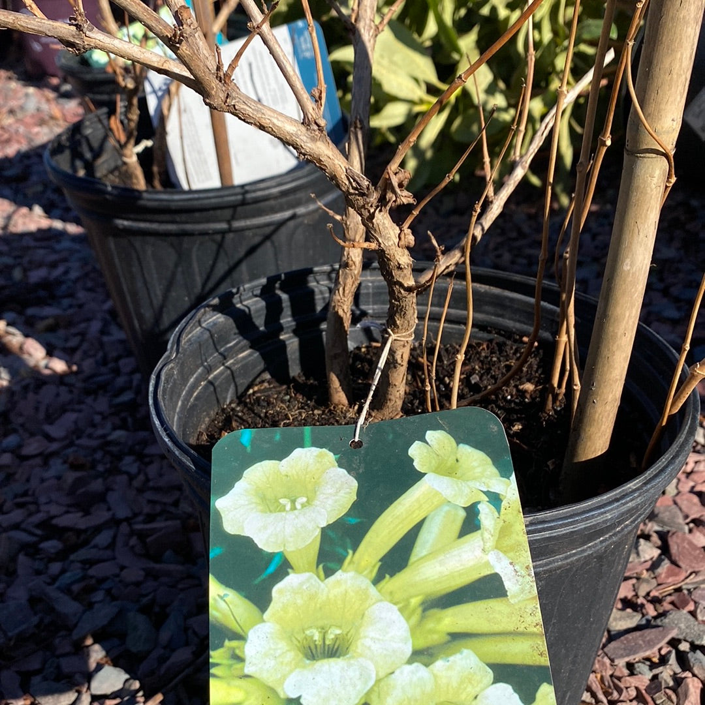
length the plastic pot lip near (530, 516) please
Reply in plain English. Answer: Roughly 0.267 metres at its longest.
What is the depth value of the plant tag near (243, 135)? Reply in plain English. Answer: Close to 0.971 metres.
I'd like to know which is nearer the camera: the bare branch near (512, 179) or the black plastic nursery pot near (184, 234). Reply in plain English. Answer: Should be the bare branch.
